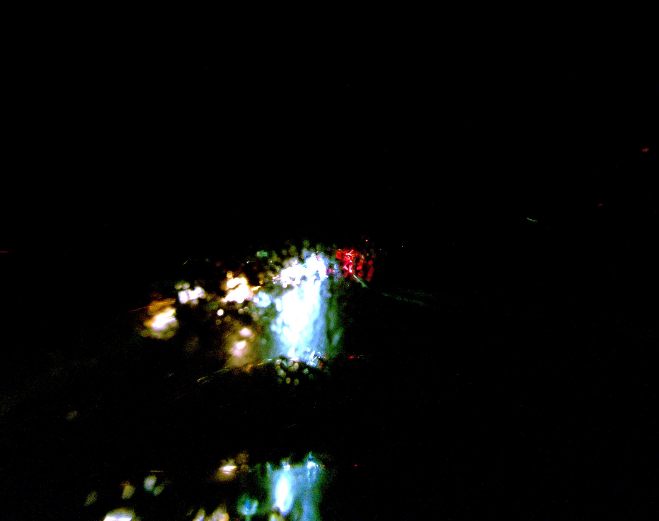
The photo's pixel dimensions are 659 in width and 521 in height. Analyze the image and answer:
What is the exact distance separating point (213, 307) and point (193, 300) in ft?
1.71

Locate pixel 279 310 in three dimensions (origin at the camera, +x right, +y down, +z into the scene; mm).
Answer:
(-1701, 1581, 7605)

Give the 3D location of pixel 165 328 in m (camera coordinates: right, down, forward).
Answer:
(-2.55, 1.03, 3.73)

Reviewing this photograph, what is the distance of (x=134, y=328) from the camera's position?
3139 millimetres

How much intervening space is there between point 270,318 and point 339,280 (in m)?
6.73

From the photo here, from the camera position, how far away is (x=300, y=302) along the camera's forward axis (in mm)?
8874

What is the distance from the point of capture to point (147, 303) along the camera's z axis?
3.49 m

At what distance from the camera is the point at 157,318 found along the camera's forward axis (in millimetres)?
3563

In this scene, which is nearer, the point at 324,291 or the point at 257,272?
the point at 257,272

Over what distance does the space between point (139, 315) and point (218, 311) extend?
3.20 metres

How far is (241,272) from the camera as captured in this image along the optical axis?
9116 mm

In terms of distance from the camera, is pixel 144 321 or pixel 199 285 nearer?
pixel 144 321

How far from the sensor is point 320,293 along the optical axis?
1146cm

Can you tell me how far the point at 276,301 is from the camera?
9.41 meters

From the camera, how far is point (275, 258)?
14.4 m

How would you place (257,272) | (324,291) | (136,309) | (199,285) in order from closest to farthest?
1. (136,309)
2. (199,285)
3. (257,272)
4. (324,291)

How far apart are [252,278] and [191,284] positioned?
205 cm

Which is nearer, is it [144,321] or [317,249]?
[144,321]

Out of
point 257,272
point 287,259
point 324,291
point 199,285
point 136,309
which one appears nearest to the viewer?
point 136,309

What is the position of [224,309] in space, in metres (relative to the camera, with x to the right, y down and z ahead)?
(-2.87, 1.31, 6.43)

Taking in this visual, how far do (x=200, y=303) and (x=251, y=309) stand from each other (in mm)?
1352

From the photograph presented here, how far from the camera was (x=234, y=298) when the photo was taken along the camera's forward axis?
669 cm

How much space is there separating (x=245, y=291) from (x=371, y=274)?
39046mm
